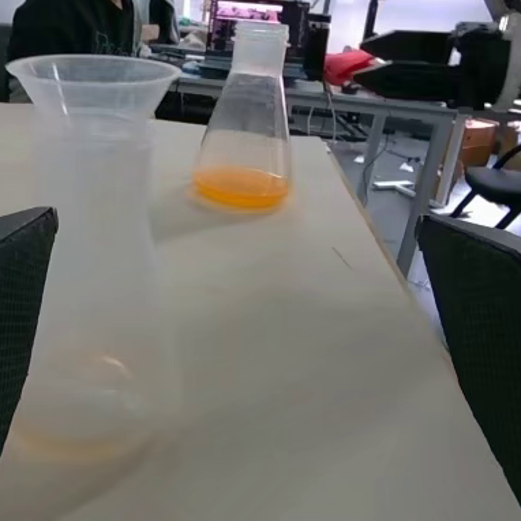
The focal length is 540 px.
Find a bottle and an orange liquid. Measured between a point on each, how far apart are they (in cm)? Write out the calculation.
Bottle: at (237, 131), depth ~ 43.6 cm
Orange liquid: at (242, 187), depth ~ 45.5 cm
Offset across the image ~ 4.5 cm
Depth offset = 45.5 - 43.6 = 1.9 cm
Total distance = sqrt(offset across the image**2 + depth offset**2) = sqrt(4.5**2 + 1.9**2) = 4.9 cm
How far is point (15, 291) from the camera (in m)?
0.079
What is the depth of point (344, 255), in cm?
41.3
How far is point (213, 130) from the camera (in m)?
0.454
